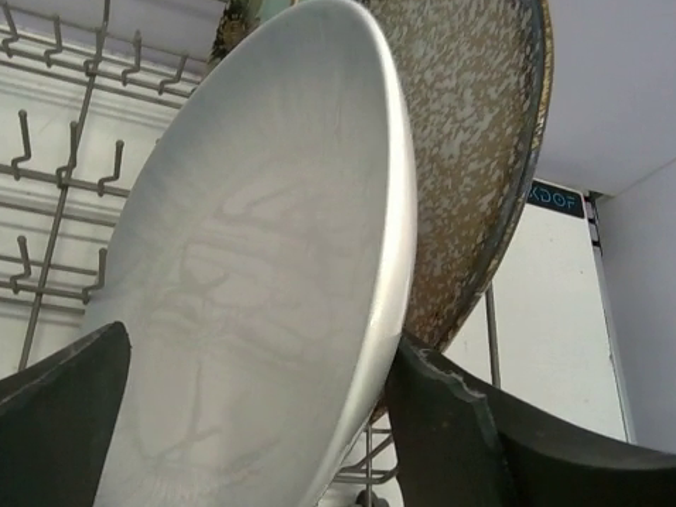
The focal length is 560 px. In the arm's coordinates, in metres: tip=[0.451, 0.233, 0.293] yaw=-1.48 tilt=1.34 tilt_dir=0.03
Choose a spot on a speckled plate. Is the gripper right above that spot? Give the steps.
Speckled plate: at (457, 2)
Where the gripper would land: (211, 394)
Offset right in the picture ≈ 0.092 m
Offset up in the picture ≈ 0.177 m
Picture right, in the arm's axes = (cos(yaw), sin(yaw)) = (cos(-1.48), sin(-1.48)) = (0.091, -0.996)
Picture up, in the arm's axes = (-sin(yaw), cos(yaw)) = (0.996, 0.091)
Move = offset right × picture right + offset up × picture up = 0.092 × (0.091, -0.996) + 0.177 × (0.996, 0.091) = (0.185, -0.076) m
Goal = tip + move = (0.451, 0.233) + (0.185, -0.076) = (0.636, 0.157) m
Distance to move = √(0.185² + (-0.076)²) = 0.200 m
Lined up (within 0.02 m)? 0.200 ≥ 0.02, so no
